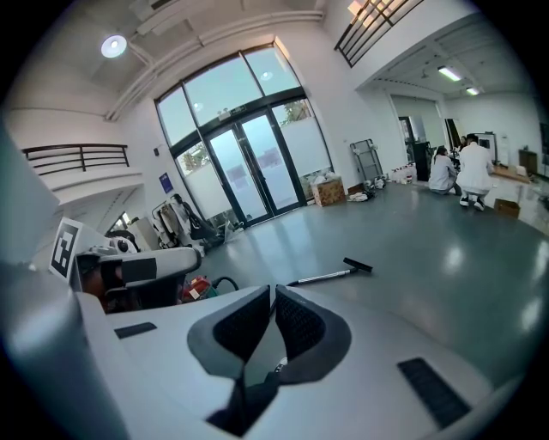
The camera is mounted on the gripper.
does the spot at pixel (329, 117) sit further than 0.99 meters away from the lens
yes

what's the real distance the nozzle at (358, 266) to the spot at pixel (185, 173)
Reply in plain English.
I get 3.7 meters.

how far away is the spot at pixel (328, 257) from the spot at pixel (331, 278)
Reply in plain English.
Best guess: 0.3 meters.

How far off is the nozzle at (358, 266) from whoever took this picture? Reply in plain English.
The nozzle at (358, 266) sits about 1.0 meters away.

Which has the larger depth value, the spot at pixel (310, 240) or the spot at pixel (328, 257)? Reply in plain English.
The spot at pixel (310, 240) is deeper.

